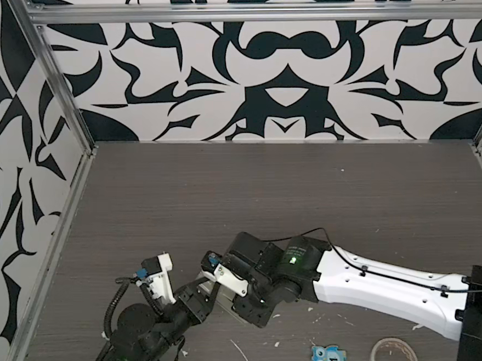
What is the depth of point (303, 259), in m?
0.559
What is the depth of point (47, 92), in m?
1.082
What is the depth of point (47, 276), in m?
1.009
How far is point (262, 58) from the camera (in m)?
1.054
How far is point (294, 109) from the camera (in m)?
1.167
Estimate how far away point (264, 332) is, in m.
0.883
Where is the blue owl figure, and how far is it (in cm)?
(332, 359), 82.8 cm
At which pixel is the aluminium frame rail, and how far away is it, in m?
(162, 9), 0.951 m
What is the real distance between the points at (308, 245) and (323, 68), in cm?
65.2
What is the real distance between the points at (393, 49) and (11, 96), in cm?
90.7
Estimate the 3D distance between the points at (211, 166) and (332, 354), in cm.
63.5
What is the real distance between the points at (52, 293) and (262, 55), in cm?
75.5
